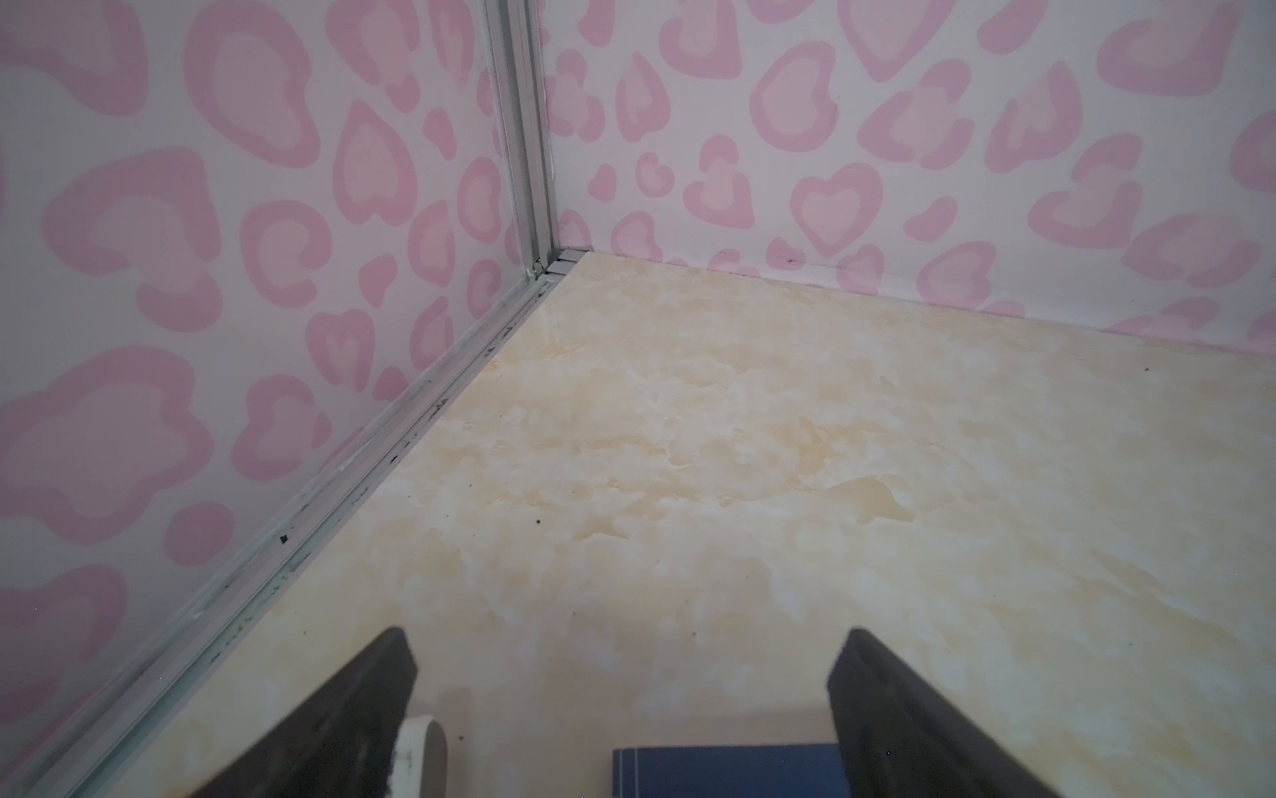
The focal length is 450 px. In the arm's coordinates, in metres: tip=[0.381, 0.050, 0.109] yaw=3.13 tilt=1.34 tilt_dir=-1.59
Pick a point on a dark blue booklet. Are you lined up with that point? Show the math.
Dark blue booklet: pixel (724, 771)
Where the gripper would land if lowered straight down: (617, 776)
Offset right in the picture ≈ 0.036 m
Offset up in the picture ≈ 0.000 m
Picture right, in the arm's axes = (cos(yaw), sin(yaw)) = (cos(3.13), sin(3.13)) = (-1.000, 0.012)
Picture up, in the arm's axes = (-sin(yaw), cos(yaw)) = (-0.012, -1.000)
Move = offset right · picture right + offset up · picture up = 0.036 · (-1.000, 0.012) + 0.000 · (-0.012, -1.000) = (-0.036, 0.000) m
New position = tip + move = (0.381, 0.050) + (-0.036, 0.000) = (0.345, 0.050) m
Distance to move = √((-0.036)² + 0.000²) = 0.036 m
Lined up (within 0.02 m)? 0.036 ≥ 0.02, so no
